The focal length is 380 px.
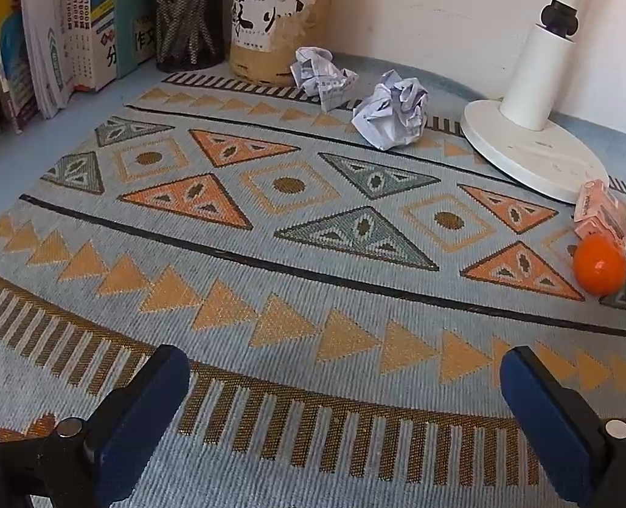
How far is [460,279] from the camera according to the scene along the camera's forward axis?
18.2cm

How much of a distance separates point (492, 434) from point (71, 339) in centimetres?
18.0

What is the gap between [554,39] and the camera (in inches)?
9.12

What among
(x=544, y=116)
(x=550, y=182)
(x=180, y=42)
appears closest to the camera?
(x=550, y=182)

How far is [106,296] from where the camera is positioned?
0.154 meters

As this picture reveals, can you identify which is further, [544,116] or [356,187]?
[544,116]

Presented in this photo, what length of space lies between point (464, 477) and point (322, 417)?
5.9cm

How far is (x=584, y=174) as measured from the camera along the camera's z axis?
0.254 meters

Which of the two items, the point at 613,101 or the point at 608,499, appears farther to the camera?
the point at 613,101

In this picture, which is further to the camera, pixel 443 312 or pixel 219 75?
pixel 219 75

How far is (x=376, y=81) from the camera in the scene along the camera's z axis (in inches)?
13.85

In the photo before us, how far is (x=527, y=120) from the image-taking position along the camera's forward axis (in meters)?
0.292

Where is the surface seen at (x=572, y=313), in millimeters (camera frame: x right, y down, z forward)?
(144, 35, 172)

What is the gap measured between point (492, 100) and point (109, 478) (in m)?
0.408

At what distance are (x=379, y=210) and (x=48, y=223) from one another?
0.647 feet

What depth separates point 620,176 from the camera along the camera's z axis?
0.306 m

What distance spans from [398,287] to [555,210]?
161mm

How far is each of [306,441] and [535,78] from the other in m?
0.332

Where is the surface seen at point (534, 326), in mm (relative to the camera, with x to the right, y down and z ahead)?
(112, 38, 164)

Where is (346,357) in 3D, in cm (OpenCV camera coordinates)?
(1.3, 4.2, 14.8)

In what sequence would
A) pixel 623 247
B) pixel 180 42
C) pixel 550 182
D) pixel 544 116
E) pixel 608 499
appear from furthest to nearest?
pixel 180 42, pixel 544 116, pixel 550 182, pixel 623 247, pixel 608 499

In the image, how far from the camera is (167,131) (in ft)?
0.829

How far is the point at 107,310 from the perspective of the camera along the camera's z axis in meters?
0.149
